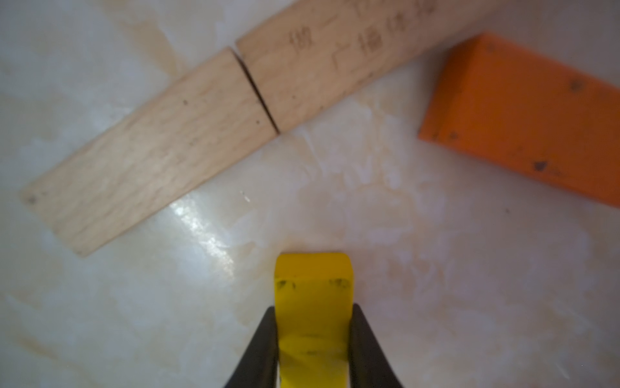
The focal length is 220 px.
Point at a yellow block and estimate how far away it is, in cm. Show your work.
Position in the image: (313, 279)
Edges: (276, 320), (350, 320)
Size in the image = 350 − 276 = 74 px
Actual size ≈ 2.7 cm
Distance = focal length × actual size / size in the image = 220 × 2.7 / 74 = 8.0 cm
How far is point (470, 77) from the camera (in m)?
0.061
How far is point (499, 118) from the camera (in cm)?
6.4
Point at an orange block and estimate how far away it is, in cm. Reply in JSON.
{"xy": [517, 111], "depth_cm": 6.4}
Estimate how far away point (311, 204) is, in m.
0.083
